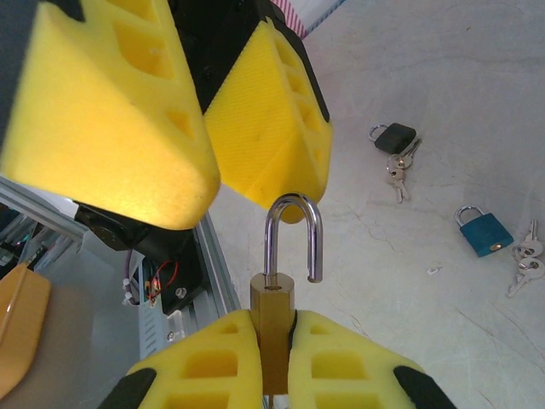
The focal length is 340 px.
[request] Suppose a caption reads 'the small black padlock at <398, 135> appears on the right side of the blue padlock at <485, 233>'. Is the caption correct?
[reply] no
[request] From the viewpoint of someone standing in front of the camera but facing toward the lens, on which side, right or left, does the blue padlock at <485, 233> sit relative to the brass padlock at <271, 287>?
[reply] left
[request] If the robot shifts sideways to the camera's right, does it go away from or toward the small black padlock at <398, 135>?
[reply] toward
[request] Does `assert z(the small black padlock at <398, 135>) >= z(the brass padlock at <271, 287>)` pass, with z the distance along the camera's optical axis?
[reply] yes
